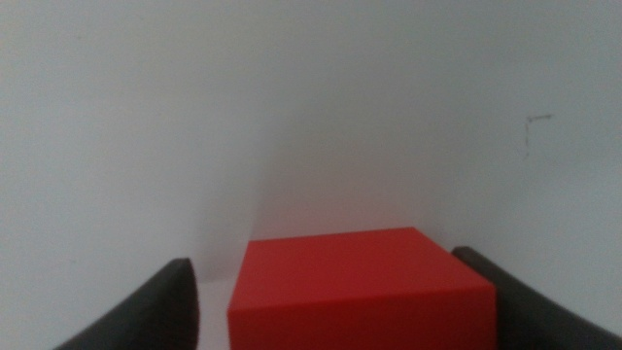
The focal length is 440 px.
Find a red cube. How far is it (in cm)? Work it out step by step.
Pixel: (359, 286)
Endpoints: (235, 288), (494, 288)
Apparent size = 494 - 235 = 259 px
Actual size ≈ 5.6 cm
Distance = focal length * actual size / apparent size = 440 * 5.6 / 259 = 9.5 cm
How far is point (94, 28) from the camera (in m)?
0.139
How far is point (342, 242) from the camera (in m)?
0.135
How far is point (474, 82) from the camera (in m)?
0.146
